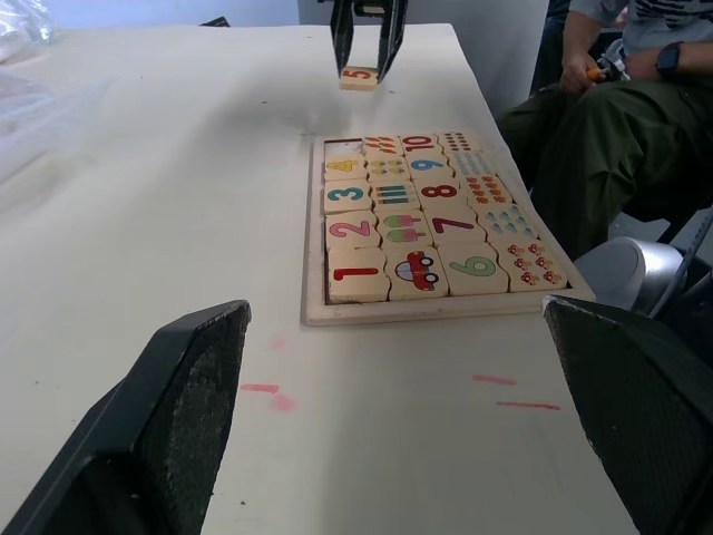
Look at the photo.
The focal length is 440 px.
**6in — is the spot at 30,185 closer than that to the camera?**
No.

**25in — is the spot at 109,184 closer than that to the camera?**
Yes.

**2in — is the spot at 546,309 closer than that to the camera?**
No.

